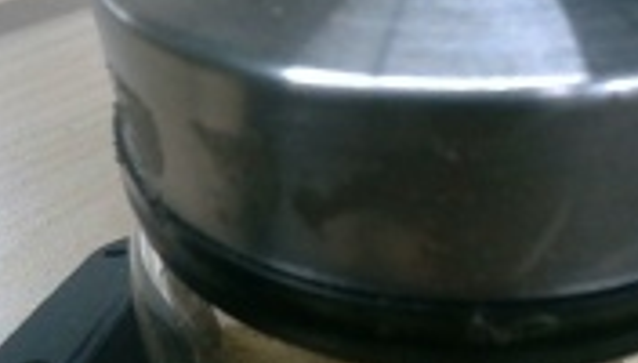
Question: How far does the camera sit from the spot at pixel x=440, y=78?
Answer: It's 4.7 centimeters away.

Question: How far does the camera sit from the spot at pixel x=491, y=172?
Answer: It's 4.9 centimeters away.

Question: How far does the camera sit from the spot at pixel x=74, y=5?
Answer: It's 38.5 centimeters away.

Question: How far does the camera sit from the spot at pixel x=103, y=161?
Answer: It's 27.6 centimeters away.

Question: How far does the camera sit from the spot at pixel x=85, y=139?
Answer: It's 28.7 centimeters away.

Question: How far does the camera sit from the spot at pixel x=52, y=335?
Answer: It's 7.7 centimeters away.

